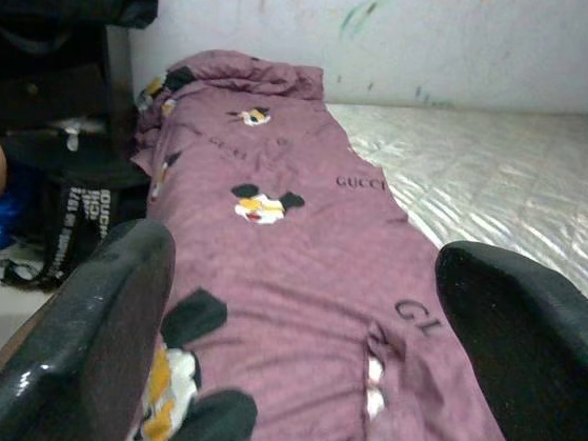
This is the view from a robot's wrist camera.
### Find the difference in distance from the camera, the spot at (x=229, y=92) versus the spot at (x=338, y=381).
It's 0.84 m farther away.

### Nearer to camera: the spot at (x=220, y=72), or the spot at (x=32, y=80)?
Going with the spot at (x=32, y=80).

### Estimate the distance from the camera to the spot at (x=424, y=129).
I'd estimate 1.35 m.

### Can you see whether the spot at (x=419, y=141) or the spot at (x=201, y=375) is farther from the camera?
I'd go with the spot at (x=419, y=141).

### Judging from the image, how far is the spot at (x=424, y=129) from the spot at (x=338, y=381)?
Somewhere around 1.06 m.

